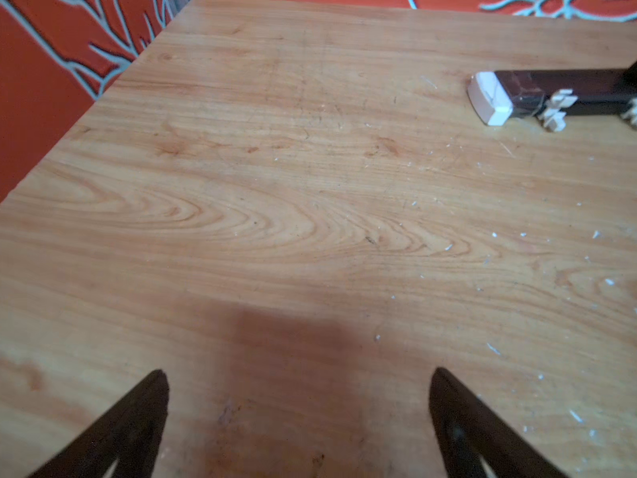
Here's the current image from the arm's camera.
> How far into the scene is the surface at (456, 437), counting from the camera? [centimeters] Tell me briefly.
From where the picture was taken, the surface at (456, 437) is about 8.7 centimeters away.
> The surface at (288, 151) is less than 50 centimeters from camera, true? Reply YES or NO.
YES
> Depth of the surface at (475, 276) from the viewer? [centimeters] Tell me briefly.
Looking through the camera, the surface at (475, 276) is about 17.0 centimeters away.
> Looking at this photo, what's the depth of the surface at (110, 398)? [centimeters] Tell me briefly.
Measured from the camera, the surface at (110, 398) is 13.5 centimeters away.
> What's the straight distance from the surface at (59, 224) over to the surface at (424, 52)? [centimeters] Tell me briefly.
The estimated distance from the surface at (424, 52) to the surface at (59, 224) is 37.4 centimeters.
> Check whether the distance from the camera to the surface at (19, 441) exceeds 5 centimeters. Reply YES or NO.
YES
